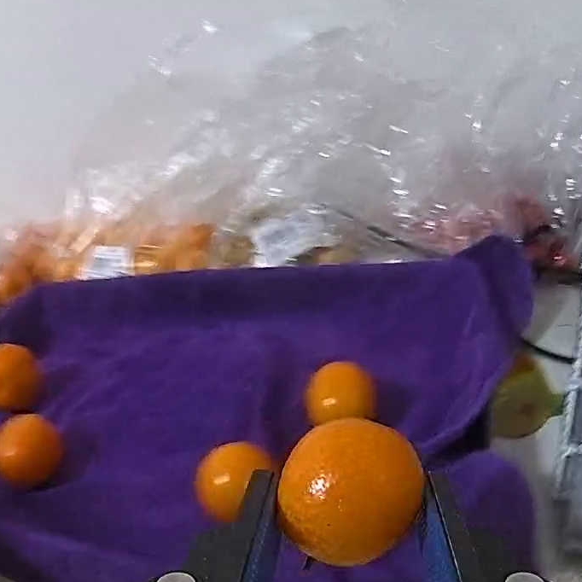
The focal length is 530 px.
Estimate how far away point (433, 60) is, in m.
0.258
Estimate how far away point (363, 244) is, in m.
0.340
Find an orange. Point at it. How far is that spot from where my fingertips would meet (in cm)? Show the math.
Where the fingertips would meet: pixel (353, 496), depth ~ 12.9 cm
Orange: pixel (351, 485), depth ~ 10.3 cm
Ahead = object depth - fingertip depth = 10.3 - 12.9 = -2.6 cm
Right of the fingertips ~ -0.1 cm
Down from the fingertips ~ -1.0 cm
Distance = sqrt(ahead**2 + right**2 + down**2) = sqrt((-2.6)**2 + (-0.1)**2 + (-1.0)**2) = 2.8 cm
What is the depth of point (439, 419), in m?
0.239
